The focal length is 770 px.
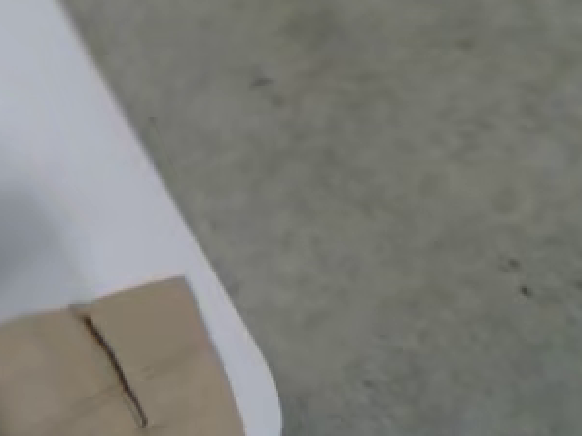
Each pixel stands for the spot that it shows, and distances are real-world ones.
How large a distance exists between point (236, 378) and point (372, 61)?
25.0cm

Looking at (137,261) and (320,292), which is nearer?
(137,261)

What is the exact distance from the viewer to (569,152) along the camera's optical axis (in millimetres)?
552

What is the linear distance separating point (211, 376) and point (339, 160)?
0.866ft

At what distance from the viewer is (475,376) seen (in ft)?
2.033

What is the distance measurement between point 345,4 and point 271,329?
26.4cm

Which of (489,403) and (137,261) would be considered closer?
(137,261)

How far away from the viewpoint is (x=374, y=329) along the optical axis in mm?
618

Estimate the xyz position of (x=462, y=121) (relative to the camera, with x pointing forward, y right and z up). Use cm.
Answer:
(55.5, 12.4, 7.0)

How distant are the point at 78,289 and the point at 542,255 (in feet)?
1.122

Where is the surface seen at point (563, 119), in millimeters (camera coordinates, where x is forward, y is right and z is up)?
(545, 194, 70)

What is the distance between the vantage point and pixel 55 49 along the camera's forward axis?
520 mm

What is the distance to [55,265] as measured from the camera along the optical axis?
409 mm

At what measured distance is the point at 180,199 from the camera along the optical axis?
603 millimetres

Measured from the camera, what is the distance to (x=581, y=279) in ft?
1.911

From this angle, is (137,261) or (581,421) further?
(581,421)

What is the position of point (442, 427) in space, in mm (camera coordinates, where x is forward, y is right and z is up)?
(639, 122, -167)

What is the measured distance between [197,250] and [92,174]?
13.4 cm

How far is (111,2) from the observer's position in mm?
558

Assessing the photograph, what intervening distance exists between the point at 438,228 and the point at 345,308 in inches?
3.86

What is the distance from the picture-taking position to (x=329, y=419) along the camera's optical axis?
2.133 feet
